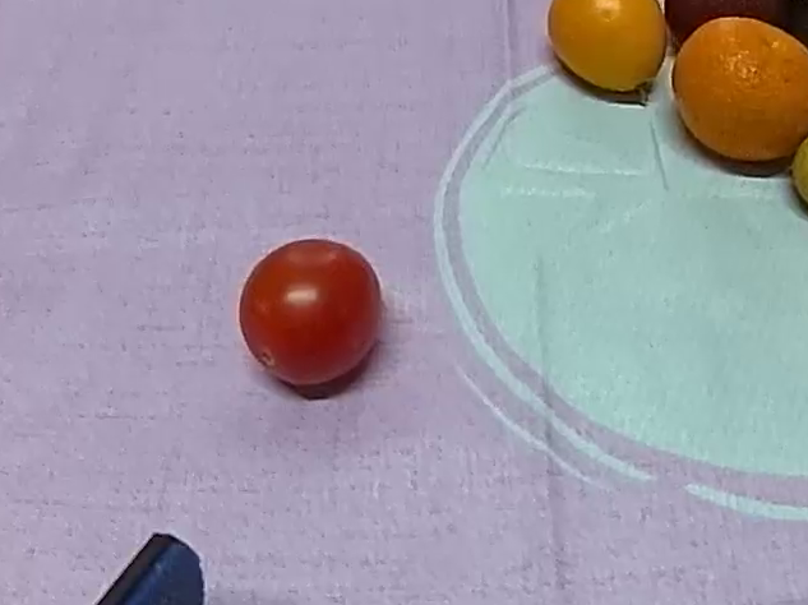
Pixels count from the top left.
left or right: which way does the orange fruit at column 746, row 84 go to reach the small red tomato at column 313, row 292? Answer: Left.
To be placed on the orange fruit at column 746, row 84, does the small red tomato at column 313, row 292 have to go down or up in the frame? Answer: Up.
Is the small red tomato at column 313, row 292 too wide for the robot's fingers, which open to 1 centimetre? Answer: Yes.
